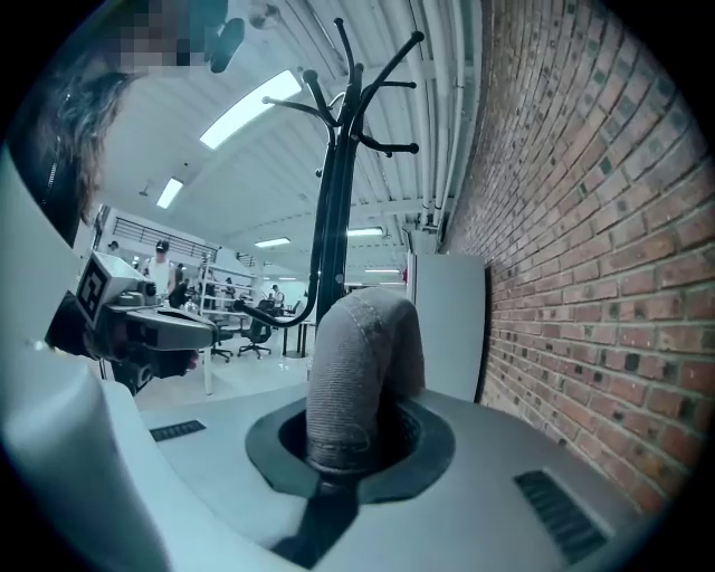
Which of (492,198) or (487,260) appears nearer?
(492,198)

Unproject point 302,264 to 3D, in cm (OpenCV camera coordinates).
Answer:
(-121.3, -49.1, 357.2)

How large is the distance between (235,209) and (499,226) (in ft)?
13.409

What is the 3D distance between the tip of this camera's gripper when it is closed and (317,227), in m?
0.198

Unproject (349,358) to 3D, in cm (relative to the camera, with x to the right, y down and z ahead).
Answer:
(-0.4, 3.0, 6.8)

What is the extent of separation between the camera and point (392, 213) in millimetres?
2653

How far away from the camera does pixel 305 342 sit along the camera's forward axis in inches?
136.66

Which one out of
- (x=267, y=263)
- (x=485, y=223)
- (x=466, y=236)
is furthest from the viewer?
(x=267, y=263)

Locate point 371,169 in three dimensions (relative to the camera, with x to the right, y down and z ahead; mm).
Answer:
(187, -1579, 1993)

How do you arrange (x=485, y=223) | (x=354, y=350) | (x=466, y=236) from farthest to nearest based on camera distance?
(x=466, y=236) → (x=485, y=223) → (x=354, y=350)

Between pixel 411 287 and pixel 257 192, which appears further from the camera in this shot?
pixel 257 192

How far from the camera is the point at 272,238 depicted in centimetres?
351.5

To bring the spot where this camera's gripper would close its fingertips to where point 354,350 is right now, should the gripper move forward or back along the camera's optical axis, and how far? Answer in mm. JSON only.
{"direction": "back", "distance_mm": 37}

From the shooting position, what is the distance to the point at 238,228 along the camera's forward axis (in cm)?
360.3

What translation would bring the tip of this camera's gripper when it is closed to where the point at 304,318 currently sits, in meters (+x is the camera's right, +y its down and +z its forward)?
(-0.069, -0.007, 0.125)

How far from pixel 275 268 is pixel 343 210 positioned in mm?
4035

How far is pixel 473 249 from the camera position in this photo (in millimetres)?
1420

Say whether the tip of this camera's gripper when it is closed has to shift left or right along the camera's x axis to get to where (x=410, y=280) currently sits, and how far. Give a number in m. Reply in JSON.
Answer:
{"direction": "right", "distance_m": 0.384}

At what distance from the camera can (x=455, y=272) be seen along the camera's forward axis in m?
1.083

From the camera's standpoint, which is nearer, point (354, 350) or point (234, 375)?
point (354, 350)

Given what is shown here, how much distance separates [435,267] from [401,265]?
236.8 cm

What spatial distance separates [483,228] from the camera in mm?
1143

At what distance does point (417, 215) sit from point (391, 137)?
62.54 inches

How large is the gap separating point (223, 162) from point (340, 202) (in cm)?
280.9

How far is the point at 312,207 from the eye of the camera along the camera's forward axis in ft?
9.488

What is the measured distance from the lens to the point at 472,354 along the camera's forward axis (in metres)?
0.973

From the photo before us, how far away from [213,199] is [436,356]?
4128 mm
